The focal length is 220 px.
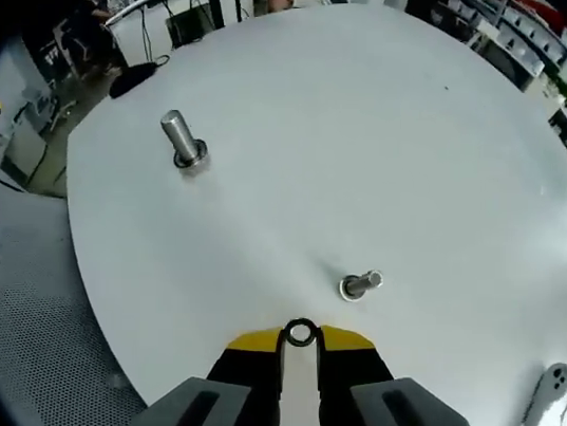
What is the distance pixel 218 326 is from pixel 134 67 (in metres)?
0.47

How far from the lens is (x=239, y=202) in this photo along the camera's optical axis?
0.19 m

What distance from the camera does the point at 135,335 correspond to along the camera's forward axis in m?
0.14

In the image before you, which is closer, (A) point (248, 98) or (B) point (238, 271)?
(B) point (238, 271)

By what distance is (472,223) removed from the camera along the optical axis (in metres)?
0.17

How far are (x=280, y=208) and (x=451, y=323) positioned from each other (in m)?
0.18

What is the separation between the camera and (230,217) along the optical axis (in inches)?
7.28

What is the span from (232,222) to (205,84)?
0.23 meters

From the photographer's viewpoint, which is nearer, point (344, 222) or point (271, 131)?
point (344, 222)

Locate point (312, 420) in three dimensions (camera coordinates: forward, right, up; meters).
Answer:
(0.115, 0.021, -0.157)

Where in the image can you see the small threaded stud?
[359,283]

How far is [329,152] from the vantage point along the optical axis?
20.8 cm

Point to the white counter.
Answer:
(359,133)

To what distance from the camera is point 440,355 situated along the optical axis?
4.97 inches

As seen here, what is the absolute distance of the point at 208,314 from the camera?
0.15 meters

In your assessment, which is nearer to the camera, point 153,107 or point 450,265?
point 450,265

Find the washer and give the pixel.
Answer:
[300, 332]

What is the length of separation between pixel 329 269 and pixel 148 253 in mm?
159

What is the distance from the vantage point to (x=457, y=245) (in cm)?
16.5

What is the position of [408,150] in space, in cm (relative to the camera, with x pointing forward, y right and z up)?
(20.9, 13.3, 7.0)
